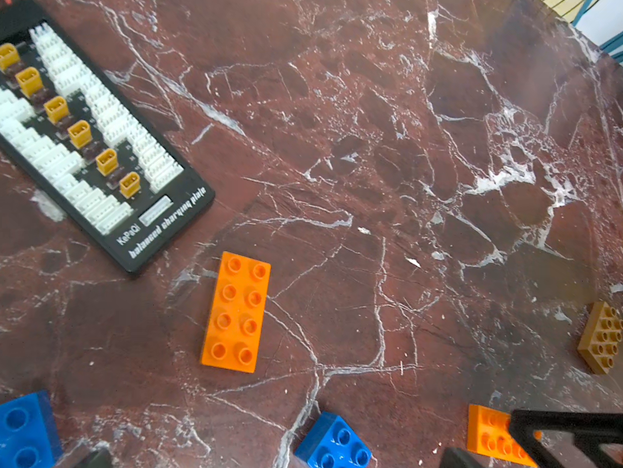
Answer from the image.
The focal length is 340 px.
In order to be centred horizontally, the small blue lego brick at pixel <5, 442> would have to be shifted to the right.
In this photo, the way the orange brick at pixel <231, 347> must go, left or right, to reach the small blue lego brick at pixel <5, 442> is left.
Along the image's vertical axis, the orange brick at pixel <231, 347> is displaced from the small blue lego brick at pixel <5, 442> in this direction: up.
